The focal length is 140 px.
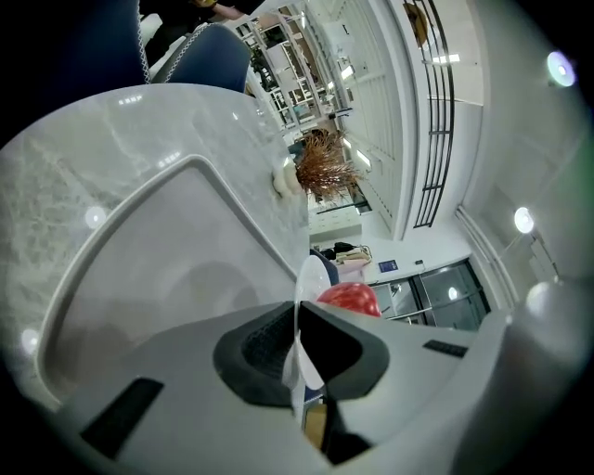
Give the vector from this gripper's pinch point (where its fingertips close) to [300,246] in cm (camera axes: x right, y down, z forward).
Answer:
(0.5, -1.6, 43.8)

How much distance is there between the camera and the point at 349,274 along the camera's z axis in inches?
128.52

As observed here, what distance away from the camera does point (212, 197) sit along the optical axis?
0.17 metres

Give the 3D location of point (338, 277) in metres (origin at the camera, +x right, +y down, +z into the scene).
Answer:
(0.270, 0.268, 0.874)

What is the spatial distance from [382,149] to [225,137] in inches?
161.55

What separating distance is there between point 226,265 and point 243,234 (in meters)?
0.06

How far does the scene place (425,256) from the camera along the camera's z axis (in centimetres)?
279.2

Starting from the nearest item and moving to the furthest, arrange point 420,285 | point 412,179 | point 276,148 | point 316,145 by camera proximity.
point 316,145 < point 276,148 < point 412,179 < point 420,285

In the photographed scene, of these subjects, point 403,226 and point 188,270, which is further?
point 403,226

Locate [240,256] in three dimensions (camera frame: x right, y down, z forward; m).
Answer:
(-0.086, 0.030, 0.207)

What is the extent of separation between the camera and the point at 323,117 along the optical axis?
1.66m

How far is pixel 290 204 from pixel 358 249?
3130 millimetres

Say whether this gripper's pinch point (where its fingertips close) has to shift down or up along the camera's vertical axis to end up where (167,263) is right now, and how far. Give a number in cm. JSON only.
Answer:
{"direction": "up", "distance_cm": 2.7}

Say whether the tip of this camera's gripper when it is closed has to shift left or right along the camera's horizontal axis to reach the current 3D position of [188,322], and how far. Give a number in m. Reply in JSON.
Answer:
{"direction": "left", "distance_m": 0.118}

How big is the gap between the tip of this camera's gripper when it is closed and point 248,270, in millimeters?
137

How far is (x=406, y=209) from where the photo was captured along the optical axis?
2655mm

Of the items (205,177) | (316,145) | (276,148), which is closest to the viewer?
(205,177)

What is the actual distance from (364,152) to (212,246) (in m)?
5.19

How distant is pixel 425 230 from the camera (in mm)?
3144

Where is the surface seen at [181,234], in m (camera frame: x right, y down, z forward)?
(-0.123, -0.003, 0.125)

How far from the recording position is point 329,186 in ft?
1.28

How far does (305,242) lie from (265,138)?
1.519 ft

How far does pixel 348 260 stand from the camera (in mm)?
3104

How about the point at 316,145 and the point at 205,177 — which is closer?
the point at 205,177

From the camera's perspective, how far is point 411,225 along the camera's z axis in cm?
296.7

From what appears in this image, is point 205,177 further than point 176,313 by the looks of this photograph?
Yes

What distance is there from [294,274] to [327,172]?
29.2 centimetres
